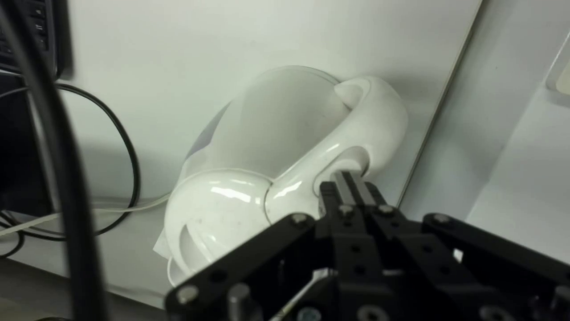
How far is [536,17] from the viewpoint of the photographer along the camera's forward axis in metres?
0.232

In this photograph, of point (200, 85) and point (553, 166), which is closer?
point (553, 166)

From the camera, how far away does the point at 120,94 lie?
44.4 centimetres

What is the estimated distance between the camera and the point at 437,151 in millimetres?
354

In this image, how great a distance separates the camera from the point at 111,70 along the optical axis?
1.418 ft

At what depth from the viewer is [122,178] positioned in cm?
50.5

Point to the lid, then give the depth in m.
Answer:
(218, 209), 0.188 m

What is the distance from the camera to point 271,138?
208mm

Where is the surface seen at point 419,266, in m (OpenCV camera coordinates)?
(0.038, 0.029, 0.092)

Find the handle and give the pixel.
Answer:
[387, 116]

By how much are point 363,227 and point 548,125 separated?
0.183 metres

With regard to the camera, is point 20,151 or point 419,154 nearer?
point 419,154

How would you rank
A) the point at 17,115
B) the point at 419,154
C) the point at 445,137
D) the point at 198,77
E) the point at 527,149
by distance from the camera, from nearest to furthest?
the point at 527,149, the point at 445,137, the point at 419,154, the point at 198,77, the point at 17,115

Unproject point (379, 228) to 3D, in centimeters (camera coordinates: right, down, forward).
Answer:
(3.4, 2.4, 11.9)

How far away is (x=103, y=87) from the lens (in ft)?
1.460

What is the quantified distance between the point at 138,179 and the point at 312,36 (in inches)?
13.07

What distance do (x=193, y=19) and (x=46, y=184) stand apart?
39.5cm

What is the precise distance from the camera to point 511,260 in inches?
3.98

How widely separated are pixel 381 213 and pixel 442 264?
0.118 feet
